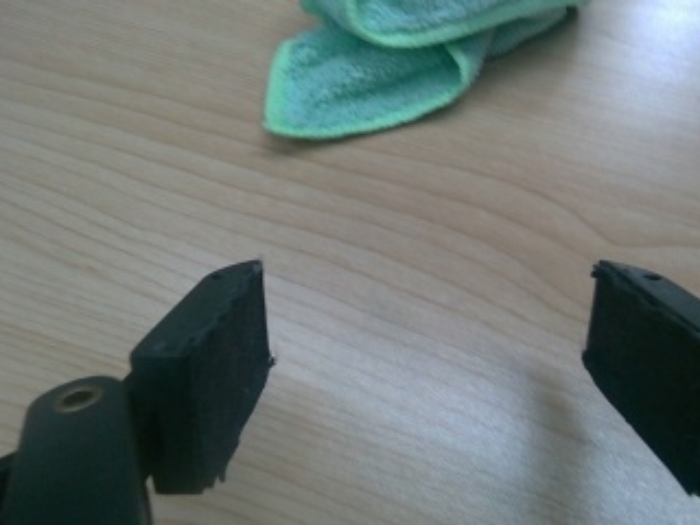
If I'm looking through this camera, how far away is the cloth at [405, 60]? The camera sees the cloth at [405, 60] at a depth of 16.8 cm.
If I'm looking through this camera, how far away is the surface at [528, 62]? The camera sees the surface at [528, 62] at a depth of 18.5 cm.
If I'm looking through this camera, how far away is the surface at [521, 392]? The camera sees the surface at [521, 392] at a depth of 11.4 cm.
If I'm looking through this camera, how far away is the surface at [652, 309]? The camera sees the surface at [652, 309] at a depth of 7.4 cm.
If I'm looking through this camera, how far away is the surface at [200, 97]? The camera sees the surface at [200, 97] at a depth of 19.3 cm.
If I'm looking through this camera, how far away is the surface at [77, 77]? The camera sees the surface at [77, 77] at a depth of 20.8 cm.
